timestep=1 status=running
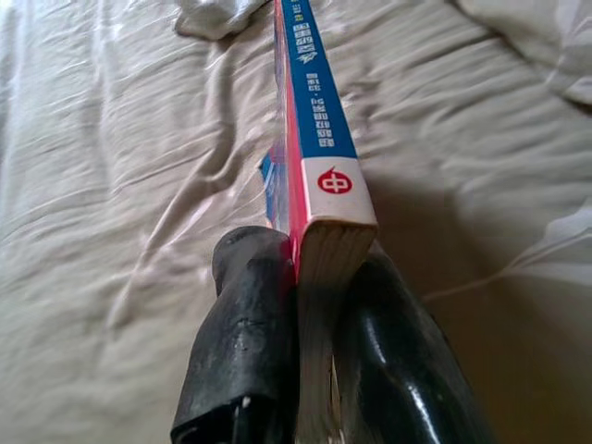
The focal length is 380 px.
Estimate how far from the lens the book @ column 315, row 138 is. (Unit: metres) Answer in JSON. {"result_m": 0.072}
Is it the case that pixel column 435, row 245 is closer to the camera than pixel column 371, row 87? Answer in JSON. {"result": true}
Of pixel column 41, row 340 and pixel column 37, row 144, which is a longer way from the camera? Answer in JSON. {"result": "pixel column 37, row 144"}
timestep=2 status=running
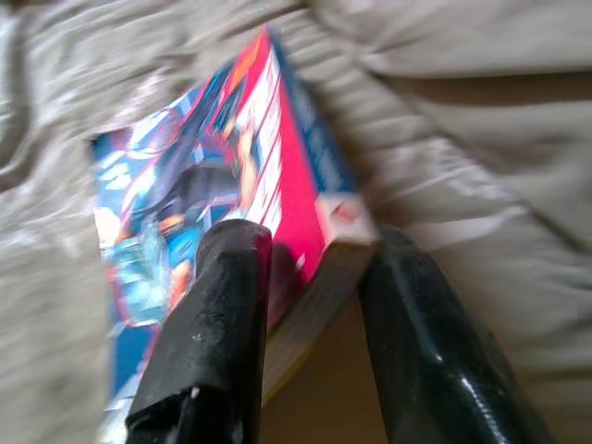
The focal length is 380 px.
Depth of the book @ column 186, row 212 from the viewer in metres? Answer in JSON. {"result_m": 0.199}
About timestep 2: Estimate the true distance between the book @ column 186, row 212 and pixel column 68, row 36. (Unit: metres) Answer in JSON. {"result_m": 0.236}
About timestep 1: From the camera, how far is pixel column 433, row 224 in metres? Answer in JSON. {"result_m": 0.239}
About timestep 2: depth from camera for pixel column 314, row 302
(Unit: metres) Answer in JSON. {"result_m": 0.087}
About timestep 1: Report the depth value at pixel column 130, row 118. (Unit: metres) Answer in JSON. {"result_m": 0.407}
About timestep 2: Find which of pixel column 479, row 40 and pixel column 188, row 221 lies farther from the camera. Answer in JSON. {"result": "pixel column 188, row 221"}
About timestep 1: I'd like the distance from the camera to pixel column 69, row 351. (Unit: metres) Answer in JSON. {"result_m": 0.299}
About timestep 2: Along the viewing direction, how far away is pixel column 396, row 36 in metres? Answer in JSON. {"result_m": 0.197}
